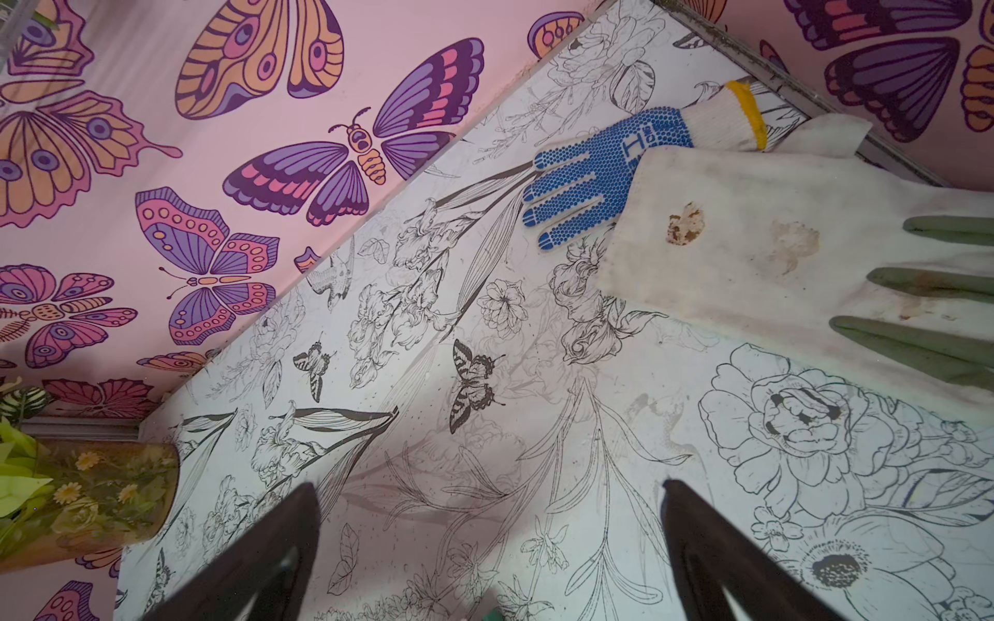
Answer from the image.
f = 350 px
Query: Tell me which way, left or right, the TCP should go for the blue glove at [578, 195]. Reply in plain English.
Result: To grasp the blue glove, the jaws have to slide right.
Query: How far does the hand have to reach forward to get level with the blue glove? Use m. Roughly is fine. Reply in plain English.
Result: Moving straight along its axis, the tool tip reaches the level of the blue glove after 0.30 m.
